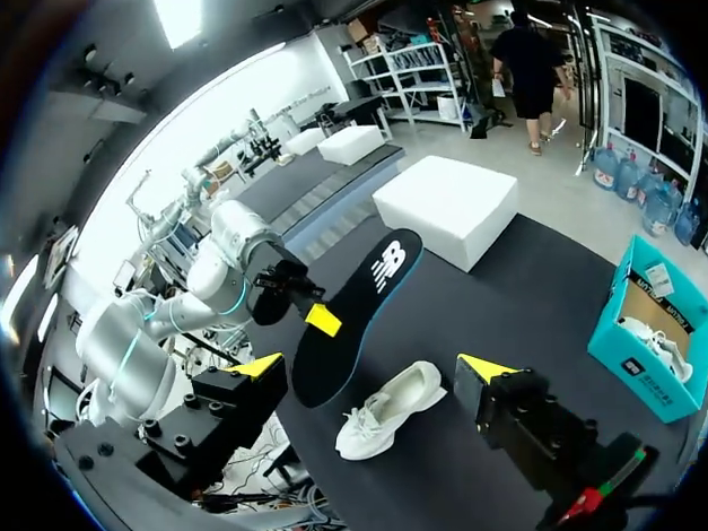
Question: Please report the distance between the lens and point (201, 306). Measure in cm. Return JSON.
Answer: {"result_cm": 43.4}

Question: How far is the insole located at (361, 306) from me, looking through this camera (cm)? Return JSON.
Answer: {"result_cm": 26.6}

Question: Estimate the real-world distance between point (307, 446) and the insole located at (361, 306). Measure in cm. Return JSON.
Answer: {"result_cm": 48.3}

Question: Is point (487, 182) or is point (495, 405) the farther one from the camera? Return JSON.
Answer: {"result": "point (487, 182)"}

